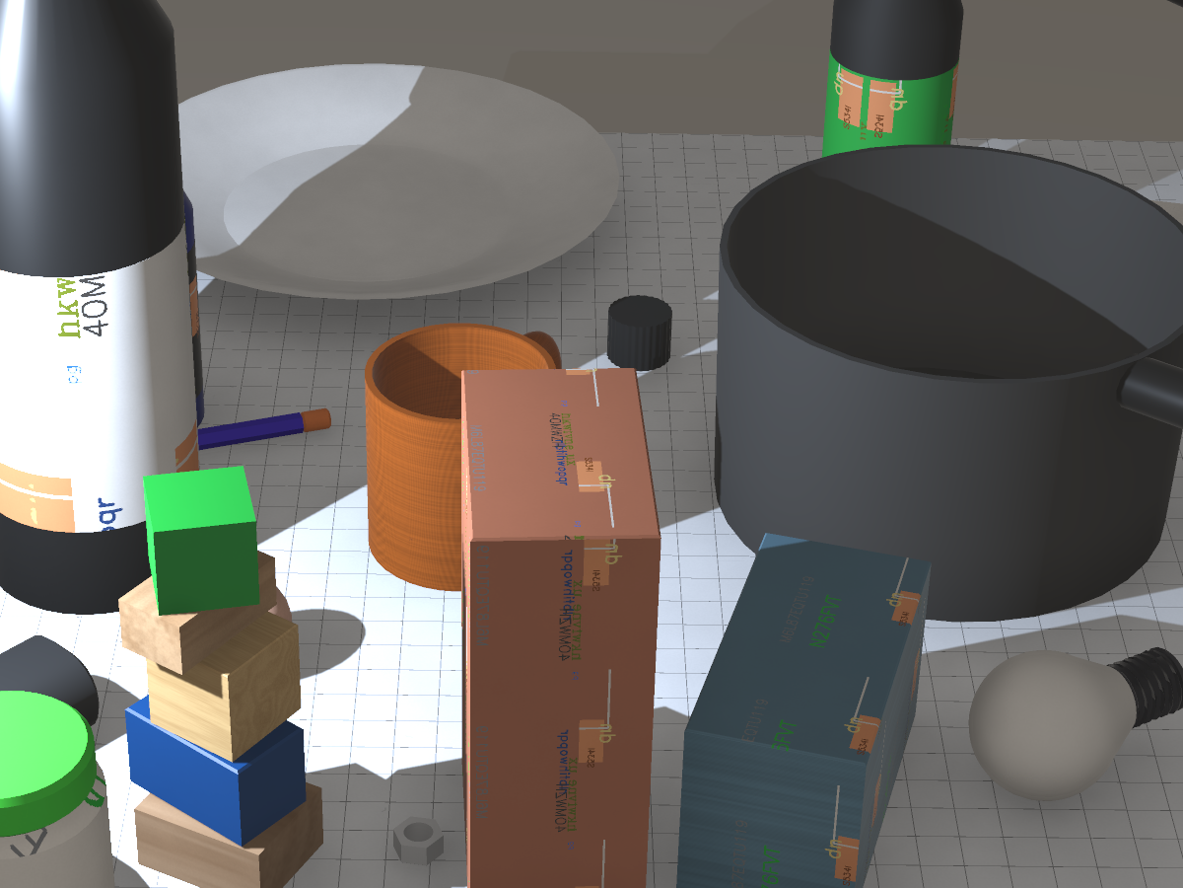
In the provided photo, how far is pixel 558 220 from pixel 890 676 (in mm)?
460

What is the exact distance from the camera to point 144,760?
3.397 ft

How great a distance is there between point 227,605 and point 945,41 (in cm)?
51.3

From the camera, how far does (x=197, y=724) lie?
3.302 ft

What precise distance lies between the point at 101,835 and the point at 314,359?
0.458 meters

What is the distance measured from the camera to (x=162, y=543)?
96.4 cm

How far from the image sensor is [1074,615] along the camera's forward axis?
1.190m

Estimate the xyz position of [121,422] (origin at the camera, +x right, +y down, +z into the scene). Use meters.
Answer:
(-0.181, -0.008, 1.132)

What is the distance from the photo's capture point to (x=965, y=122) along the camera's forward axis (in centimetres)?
323.4

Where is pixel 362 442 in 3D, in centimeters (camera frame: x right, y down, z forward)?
(-10.0, -0.1, 128.6)

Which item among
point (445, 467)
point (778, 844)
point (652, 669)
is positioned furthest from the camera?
point (445, 467)

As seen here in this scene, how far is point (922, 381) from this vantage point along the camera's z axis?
1.123 m

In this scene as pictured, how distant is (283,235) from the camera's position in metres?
1.433

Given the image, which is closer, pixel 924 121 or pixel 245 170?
pixel 924 121

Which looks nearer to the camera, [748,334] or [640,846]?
[640,846]

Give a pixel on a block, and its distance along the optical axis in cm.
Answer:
(217, 779), 101.1 cm

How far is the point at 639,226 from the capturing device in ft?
4.783

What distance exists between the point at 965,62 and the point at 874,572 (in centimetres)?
235.2
